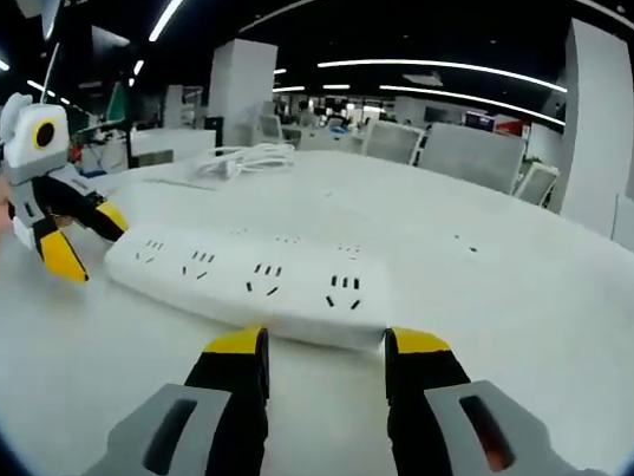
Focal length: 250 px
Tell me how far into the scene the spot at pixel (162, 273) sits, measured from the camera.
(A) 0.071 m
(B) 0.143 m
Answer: B
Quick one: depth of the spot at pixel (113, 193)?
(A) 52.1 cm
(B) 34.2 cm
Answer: B
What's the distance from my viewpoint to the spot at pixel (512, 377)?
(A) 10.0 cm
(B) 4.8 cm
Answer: A
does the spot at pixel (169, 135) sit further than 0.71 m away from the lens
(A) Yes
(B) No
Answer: A
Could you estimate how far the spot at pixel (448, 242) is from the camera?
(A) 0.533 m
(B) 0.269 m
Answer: B
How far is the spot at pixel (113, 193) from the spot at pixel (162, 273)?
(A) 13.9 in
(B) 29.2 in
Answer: A
